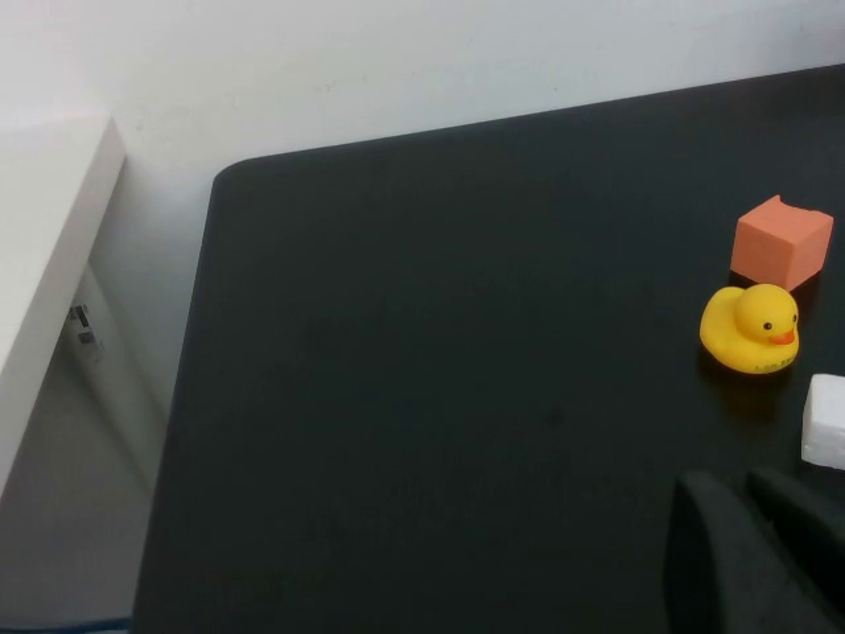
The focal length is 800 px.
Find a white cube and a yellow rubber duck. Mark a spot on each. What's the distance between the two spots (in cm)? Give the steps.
White cube: at (823, 441), depth ≈ 36.8 cm
Yellow rubber duck: at (749, 326), depth ≈ 41.4 cm
Difference in the image plane ≈ 5.4 cm
Depth difference = 41.4 - 36.8 = 4.6 cm
Total distance = sqrt(difference in the image plane^2 + depth difference^2) = sqrt(5.4^2 + 4.6^2) = 7.1 cm
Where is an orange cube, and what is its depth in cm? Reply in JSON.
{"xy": [782, 241], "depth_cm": 45.8}
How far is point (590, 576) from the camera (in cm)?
34.7
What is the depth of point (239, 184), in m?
0.664
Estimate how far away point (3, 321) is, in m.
0.467
